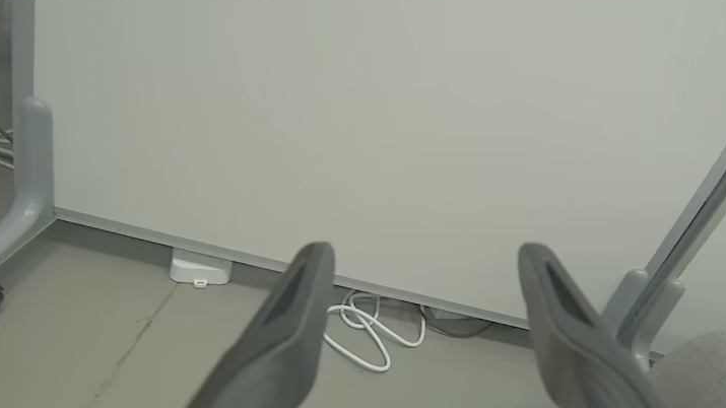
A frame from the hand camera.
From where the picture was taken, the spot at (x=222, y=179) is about 77.2 cm away.
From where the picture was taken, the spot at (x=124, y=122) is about 74.4 cm away.
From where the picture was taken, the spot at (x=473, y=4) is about 62.6 cm away.
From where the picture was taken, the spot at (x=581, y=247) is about 78.0 cm away.
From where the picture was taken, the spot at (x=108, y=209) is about 81.3 cm away.
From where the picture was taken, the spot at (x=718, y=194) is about 71.6 cm away.
